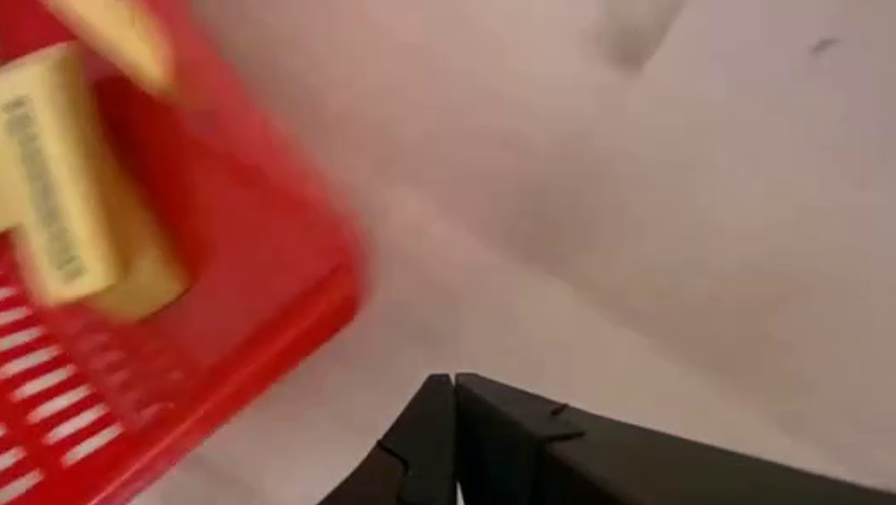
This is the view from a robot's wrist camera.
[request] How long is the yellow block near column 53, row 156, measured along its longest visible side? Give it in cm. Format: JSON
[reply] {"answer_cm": 5.4}
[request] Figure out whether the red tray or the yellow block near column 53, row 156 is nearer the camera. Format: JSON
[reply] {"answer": "yellow block"}
